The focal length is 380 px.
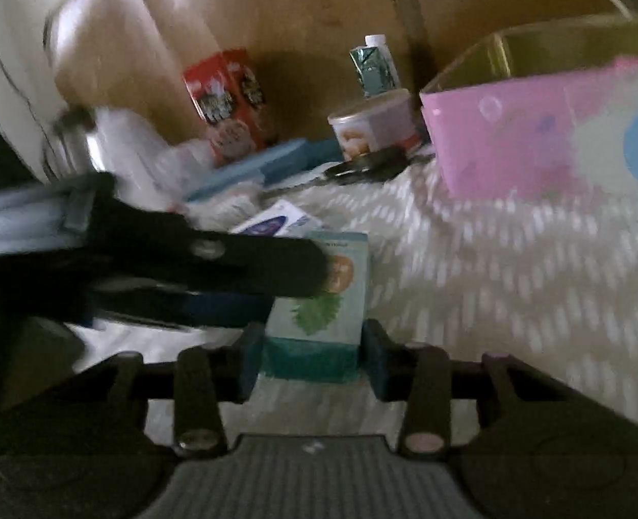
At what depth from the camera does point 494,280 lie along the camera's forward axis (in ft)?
0.523

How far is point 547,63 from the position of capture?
13.99 inches

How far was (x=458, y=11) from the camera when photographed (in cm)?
39.4

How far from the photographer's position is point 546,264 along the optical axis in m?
0.150

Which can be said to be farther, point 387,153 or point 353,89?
point 353,89

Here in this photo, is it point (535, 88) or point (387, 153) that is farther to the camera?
point (387, 153)

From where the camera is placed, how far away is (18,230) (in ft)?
0.226

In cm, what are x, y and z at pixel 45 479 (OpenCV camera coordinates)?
(-4.1, 3.4, 3.9)

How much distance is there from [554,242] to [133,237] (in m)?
0.173

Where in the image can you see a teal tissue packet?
[321, 305]

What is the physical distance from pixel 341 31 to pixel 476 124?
0.383 meters

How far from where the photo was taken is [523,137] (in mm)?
171

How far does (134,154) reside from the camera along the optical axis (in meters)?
0.368

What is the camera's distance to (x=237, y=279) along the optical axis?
0.333 feet

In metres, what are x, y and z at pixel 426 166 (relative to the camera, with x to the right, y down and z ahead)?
(0.081, -0.070, 0.272)

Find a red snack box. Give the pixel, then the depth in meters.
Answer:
(230, 101), 0.477 meters

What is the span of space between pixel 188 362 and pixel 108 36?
28.96 inches

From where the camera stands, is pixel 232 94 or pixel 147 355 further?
pixel 232 94

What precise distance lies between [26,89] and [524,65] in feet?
3.384
